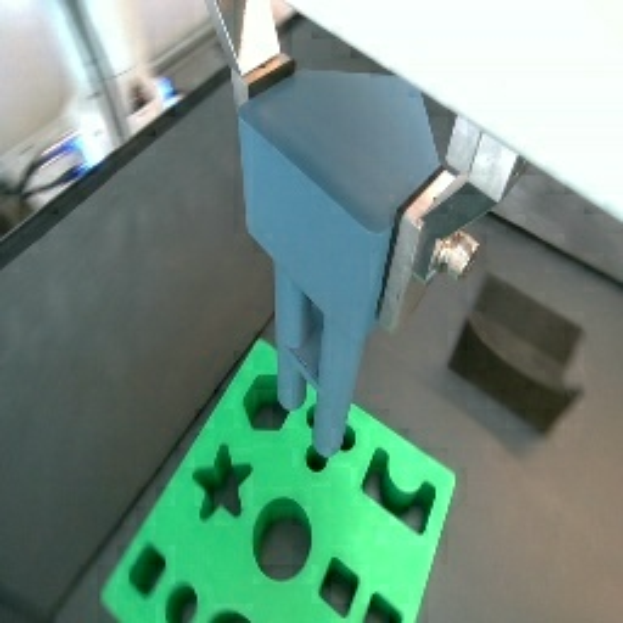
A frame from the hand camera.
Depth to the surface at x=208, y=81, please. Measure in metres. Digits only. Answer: 0.473
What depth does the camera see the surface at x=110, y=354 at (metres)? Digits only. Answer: 0.386
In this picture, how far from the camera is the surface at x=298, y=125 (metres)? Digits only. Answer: 0.142
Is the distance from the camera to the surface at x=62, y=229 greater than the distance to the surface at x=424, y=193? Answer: Yes.
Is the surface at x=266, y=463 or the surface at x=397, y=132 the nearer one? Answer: surface at x=397, y=132
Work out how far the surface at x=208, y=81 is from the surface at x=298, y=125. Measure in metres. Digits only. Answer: 0.388
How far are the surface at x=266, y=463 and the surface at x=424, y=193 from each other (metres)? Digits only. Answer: 0.290
